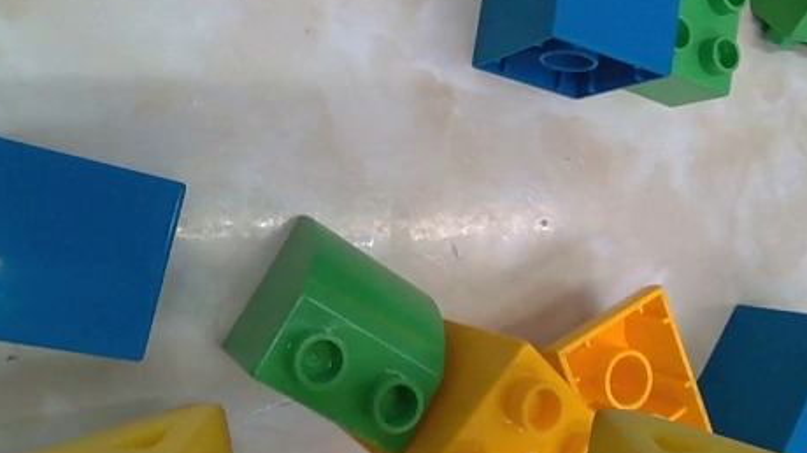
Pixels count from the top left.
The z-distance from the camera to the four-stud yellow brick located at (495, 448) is 5in.
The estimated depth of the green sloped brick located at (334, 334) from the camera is 5in.
